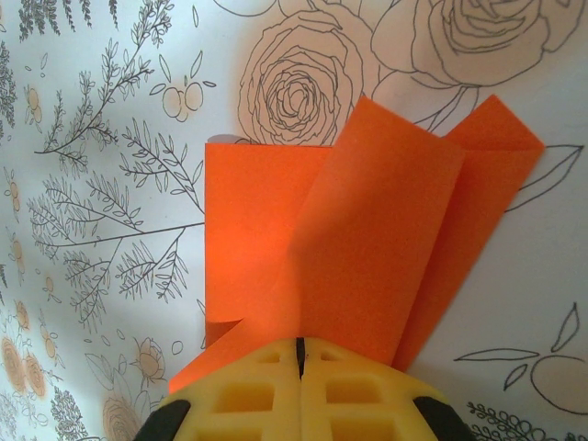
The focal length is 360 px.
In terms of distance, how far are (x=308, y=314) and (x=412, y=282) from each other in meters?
0.028

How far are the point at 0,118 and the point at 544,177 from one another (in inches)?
9.90

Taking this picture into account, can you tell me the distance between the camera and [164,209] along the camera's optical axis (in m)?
0.122

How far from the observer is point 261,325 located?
0.100 metres

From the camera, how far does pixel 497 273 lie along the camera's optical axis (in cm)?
6.6

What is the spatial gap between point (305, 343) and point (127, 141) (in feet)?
0.316

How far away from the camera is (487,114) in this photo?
6.3cm

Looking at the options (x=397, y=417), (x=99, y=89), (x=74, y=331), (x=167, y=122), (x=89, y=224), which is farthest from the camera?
(x=74, y=331)

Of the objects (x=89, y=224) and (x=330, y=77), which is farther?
(x=89, y=224)

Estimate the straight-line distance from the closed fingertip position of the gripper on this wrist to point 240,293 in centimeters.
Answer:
2.5

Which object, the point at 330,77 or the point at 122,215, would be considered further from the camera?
the point at 122,215

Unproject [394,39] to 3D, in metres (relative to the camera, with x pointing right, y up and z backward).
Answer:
(0.019, 0.036, -0.071)

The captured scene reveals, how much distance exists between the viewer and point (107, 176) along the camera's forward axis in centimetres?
14.1

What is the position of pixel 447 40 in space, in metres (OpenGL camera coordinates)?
(0.028, 0.033, -0.065)

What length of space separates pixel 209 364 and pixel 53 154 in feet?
0.413

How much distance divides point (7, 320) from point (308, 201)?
10.44 inches

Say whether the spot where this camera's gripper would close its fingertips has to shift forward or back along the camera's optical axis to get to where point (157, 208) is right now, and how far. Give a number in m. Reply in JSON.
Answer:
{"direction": "forward", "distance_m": 0.031}

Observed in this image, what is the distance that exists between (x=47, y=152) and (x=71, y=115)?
3.2cm

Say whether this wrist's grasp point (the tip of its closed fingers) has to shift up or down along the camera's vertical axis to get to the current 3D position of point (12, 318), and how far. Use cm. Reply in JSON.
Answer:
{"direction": "down", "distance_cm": 3.0}

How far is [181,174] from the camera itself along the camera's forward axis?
0.114 meters

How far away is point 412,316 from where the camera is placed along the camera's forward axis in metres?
0.076

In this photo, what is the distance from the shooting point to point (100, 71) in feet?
0.436

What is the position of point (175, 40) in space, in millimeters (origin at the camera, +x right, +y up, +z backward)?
(-37, 54, -107)

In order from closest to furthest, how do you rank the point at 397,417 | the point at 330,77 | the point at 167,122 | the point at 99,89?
the point at 397,417 → the point at 330,77 → the point at 167,122 → the point at 99,89

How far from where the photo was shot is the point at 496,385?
0.227 ft

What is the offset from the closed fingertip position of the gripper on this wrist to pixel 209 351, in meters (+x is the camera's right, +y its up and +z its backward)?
(-0.028, -0.006, -0.019)
